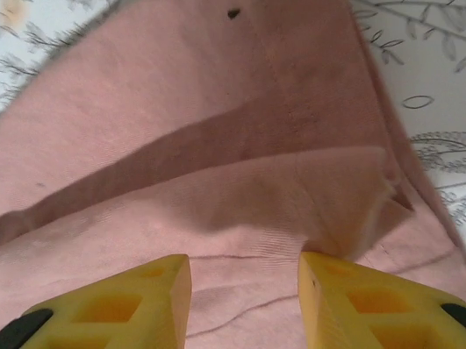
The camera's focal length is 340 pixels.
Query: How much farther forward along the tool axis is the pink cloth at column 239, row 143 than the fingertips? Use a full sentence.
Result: Counting only the direction the gripper points, the pink cloth at column 239, row 143 is ahead of the jaw tips by 3.6 centimeters.
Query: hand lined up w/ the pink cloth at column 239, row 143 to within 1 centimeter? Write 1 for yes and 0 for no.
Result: 0
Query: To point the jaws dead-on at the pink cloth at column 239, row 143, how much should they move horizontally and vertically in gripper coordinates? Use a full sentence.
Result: Aligning the claw with the pink cloth at column 239, row 143 in the tool frame takes 0.1 centimeters to the left and 2.0 centimeters up.
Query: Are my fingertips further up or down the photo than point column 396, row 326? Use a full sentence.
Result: In the photo, the fingertips appear further up.
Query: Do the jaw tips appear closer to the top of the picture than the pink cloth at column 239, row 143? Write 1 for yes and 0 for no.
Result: 0.
